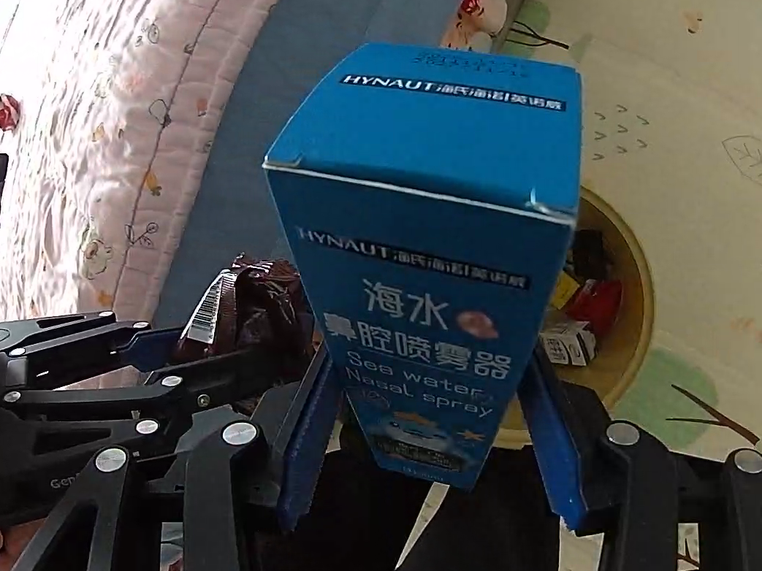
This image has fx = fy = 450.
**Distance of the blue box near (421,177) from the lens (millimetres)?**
60 millimetres

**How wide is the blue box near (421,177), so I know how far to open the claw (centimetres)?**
4.5 centimetres

